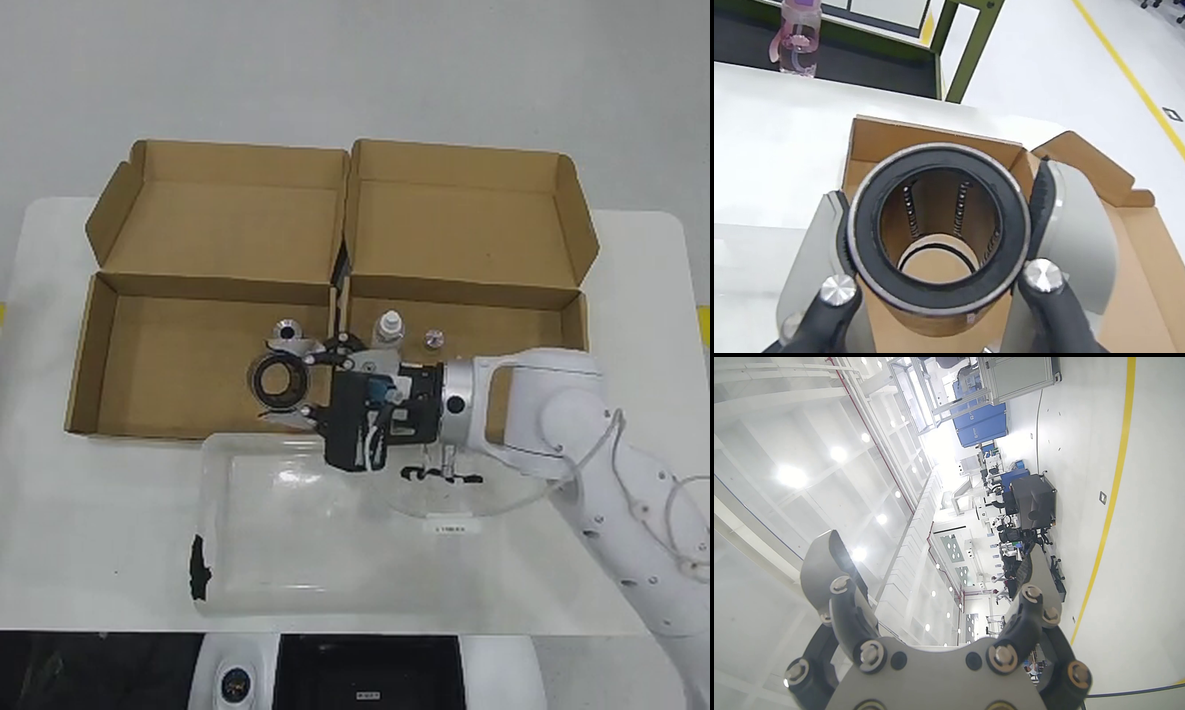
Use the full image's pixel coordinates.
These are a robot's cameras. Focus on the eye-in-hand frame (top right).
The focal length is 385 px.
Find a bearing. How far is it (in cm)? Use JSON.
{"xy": [940, 156], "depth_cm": 11.4}
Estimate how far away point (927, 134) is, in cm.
46.4
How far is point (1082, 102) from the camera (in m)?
2.016
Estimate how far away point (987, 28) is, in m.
0.603
